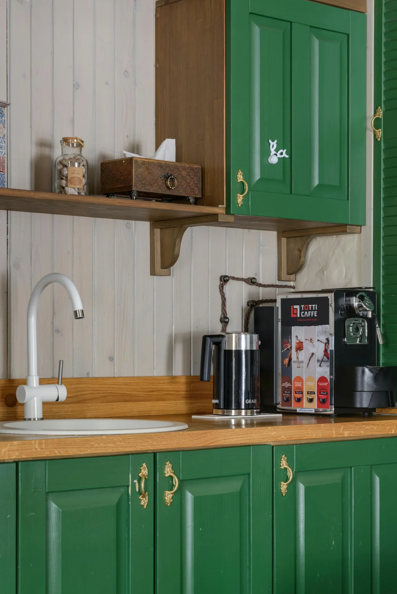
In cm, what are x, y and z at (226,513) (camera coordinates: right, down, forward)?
(7, 50, 219)

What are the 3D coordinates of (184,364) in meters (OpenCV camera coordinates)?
(-0.04, 0.20, 2.87)

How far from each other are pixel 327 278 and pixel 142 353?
0.69m

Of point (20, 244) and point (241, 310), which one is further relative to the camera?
point (241, 310)

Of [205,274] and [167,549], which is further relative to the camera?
[205,274]

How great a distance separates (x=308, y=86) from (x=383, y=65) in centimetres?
32

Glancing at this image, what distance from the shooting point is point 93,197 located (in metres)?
2.39

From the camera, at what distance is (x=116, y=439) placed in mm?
2003

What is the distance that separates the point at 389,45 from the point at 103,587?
6.01 feet

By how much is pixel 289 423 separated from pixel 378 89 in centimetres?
111

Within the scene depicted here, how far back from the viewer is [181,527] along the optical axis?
2.12 metres

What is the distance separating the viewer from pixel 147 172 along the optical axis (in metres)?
2.49

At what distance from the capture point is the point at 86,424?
2476mm

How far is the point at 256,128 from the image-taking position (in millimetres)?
2645

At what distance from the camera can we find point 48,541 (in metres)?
1.92

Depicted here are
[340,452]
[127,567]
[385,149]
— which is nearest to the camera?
[127,567]

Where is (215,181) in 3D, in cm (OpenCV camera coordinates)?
(5, -32, 261)

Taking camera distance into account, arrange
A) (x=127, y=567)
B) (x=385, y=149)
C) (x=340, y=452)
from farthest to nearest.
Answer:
(x=385, y=149) > (x=340, y=452) > (x=127, y=567)

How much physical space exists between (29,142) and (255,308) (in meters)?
0.88

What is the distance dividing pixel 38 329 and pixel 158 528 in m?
0.71

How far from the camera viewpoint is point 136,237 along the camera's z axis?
2.78 metres

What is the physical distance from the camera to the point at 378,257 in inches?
115
